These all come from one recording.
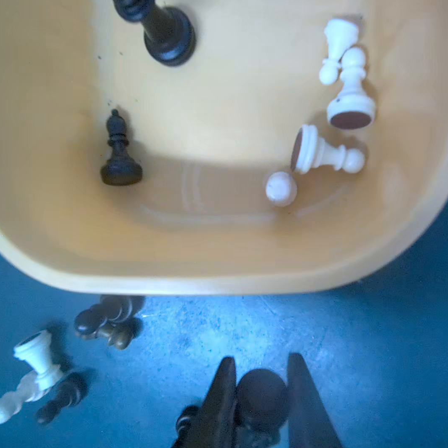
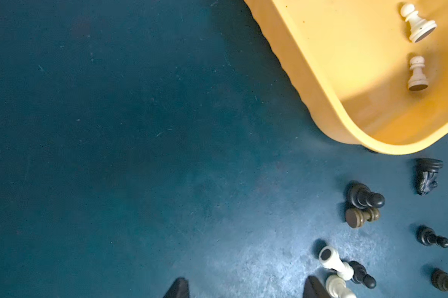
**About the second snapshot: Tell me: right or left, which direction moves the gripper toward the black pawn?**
right

